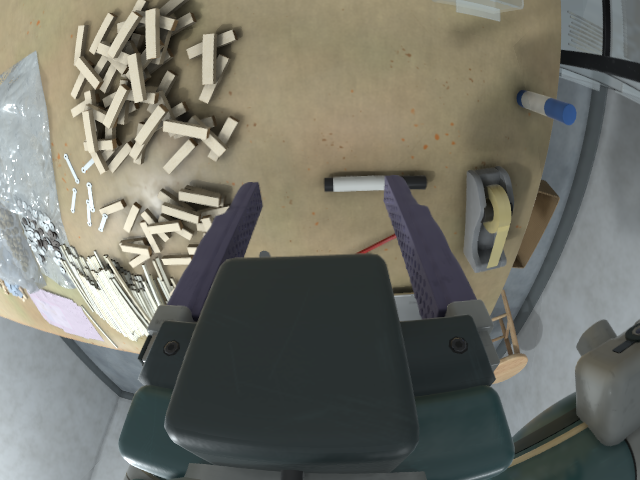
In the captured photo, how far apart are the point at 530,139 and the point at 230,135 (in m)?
0.418

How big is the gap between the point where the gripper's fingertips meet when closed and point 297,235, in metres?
0.261

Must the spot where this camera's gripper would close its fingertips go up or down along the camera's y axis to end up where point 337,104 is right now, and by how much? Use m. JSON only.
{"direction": "up", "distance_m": 0.133}

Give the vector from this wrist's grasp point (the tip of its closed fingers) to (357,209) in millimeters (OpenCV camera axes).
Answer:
(51, -14, 231)

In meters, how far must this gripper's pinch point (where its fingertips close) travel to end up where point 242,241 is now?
0.060

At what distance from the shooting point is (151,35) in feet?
0.736

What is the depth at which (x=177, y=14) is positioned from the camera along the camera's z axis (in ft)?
0.792

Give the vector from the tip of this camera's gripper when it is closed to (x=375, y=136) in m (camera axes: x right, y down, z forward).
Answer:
(0.068, -0.100, 0.171)

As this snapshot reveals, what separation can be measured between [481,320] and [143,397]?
0.088 m

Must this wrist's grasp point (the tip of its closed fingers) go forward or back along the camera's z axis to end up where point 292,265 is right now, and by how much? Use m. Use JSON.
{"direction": "back", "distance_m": 0.117}

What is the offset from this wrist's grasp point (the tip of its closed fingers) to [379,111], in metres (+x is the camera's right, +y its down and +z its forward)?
(0.071, -0.127, 0.152)

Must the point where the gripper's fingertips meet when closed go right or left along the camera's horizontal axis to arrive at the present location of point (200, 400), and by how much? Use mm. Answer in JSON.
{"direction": "left", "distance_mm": 16}

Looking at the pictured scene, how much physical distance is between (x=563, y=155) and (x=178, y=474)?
1607mm

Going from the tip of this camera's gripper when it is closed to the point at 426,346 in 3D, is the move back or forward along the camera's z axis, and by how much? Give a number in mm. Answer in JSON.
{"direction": "back", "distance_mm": 109}

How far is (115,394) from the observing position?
8.418 ft

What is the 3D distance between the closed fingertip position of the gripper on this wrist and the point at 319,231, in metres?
0.254

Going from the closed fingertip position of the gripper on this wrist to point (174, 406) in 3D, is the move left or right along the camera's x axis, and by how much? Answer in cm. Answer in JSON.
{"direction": "left", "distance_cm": 1.9}

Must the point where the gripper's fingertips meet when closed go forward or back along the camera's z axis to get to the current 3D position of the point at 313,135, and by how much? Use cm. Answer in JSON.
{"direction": "forward", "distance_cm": 17.2}

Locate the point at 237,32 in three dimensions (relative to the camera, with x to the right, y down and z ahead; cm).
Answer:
(-9.6, -24.2, 26.3)

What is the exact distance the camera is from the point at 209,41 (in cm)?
25.2
